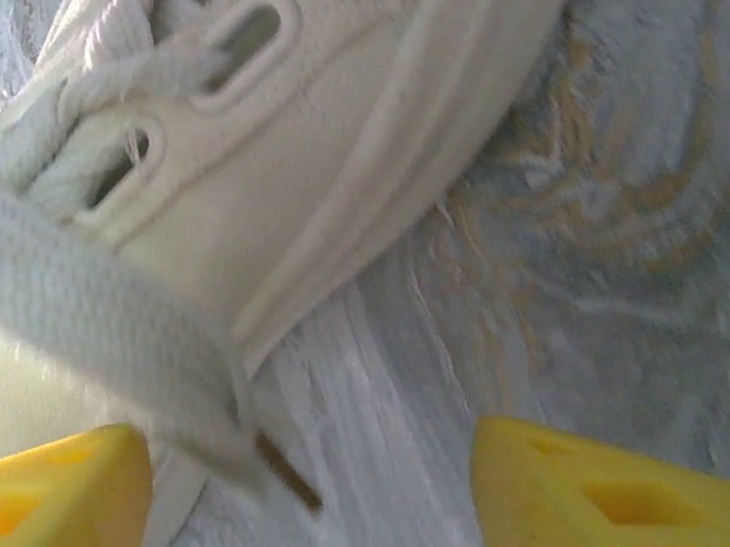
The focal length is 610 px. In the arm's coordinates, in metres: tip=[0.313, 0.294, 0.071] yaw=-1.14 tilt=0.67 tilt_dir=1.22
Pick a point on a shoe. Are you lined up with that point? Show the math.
Shoe: pixel (334, 98)
Spot straight below the gripper: (426, 373)
Error right in the image ≈ 0.002 m
Error up in the image ≈ 0.055 m
Image right, in the arm's axes = (cos(yaw), sin(yaw)) = (cos(-1.14), sin(-1.14)) = (0.418, -0.909)
Image up, in the arm's axes = (-sin(yaw), cos(yaw)) = (0.909, 0.418)
Move = error right · image right + error up · image up = 0.002 · (0.418, -0.909) + 0.055 · (0.909, 0.418) = (0.051, 0.021) m
New position = tip + move = (0.313, 0.294) + (0.051, 0.021) = (0.364, 0.315) m
Length of the move = √(0.051² + 0.021²) = 0.055 m
Lined up (within 0.02 m)? 0.055 ≥ 0.02, so no
